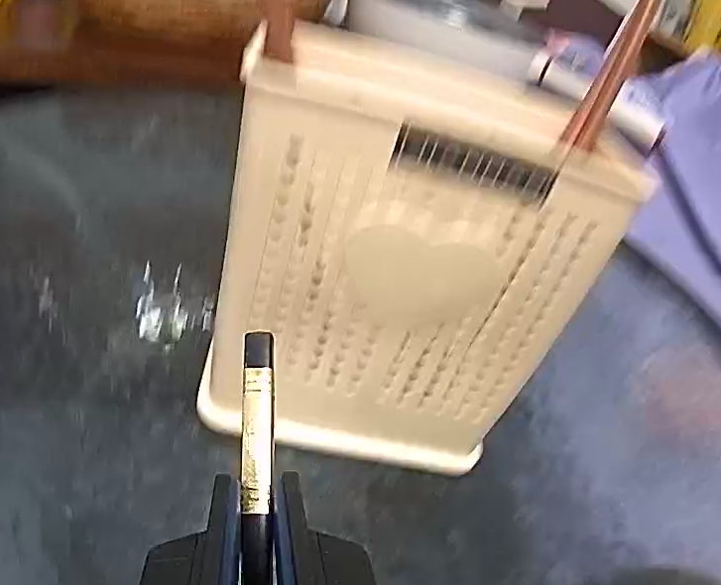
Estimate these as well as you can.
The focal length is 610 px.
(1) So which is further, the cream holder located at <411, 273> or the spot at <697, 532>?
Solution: spot at <697, 532>
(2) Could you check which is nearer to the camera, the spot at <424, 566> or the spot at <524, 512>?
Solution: spot at <424, 566>
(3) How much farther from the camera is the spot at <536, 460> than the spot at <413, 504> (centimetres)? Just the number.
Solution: 4.4
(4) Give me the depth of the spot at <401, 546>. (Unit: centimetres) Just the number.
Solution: 23.7
